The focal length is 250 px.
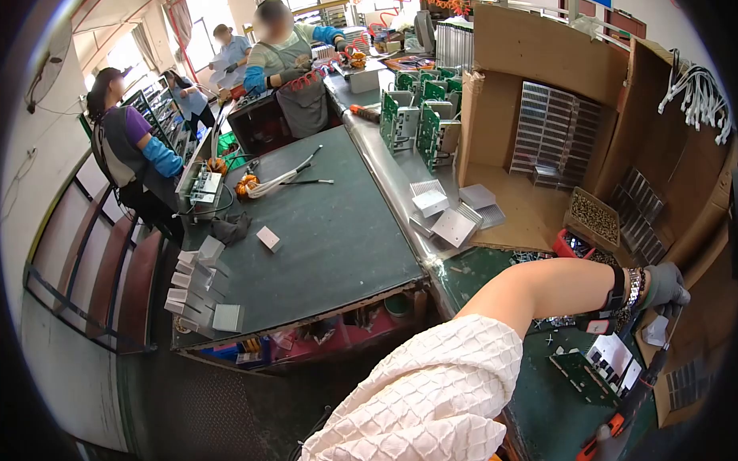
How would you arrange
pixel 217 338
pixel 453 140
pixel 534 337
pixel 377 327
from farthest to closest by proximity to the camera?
pixel 377 327
pixel 453 140
pixel 217 338
pixel 534 337

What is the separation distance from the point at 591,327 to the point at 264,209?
2.880ft

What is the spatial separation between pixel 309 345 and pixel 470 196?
761mm

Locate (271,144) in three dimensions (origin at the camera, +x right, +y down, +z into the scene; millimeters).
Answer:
(-902, -782, 2036)

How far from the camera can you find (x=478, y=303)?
24.9 cm

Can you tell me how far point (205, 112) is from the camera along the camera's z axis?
7.177 feet

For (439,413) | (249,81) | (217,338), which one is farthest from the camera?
(249,81)

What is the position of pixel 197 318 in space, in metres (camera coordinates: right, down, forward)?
(-0.429, 0.223, 0.475)

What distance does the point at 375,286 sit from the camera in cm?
53.9

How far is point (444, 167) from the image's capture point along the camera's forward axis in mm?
761

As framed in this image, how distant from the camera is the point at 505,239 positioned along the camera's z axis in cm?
53.4

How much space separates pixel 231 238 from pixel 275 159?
15.65 inches

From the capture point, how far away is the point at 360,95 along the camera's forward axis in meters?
1.207

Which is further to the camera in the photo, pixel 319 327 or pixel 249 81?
pixel 249 81

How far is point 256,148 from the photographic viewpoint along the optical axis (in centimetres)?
203.4

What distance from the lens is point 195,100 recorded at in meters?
1.942

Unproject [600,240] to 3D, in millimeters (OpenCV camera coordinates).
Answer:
(550, 29, 385)

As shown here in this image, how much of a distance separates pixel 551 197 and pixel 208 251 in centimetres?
105.5

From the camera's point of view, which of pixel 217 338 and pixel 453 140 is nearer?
pixel 217 338

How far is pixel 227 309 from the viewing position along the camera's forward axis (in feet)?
1.744

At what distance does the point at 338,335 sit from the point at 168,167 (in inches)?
44.50

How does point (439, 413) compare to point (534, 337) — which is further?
point (534, 337)

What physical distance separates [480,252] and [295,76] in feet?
4.166
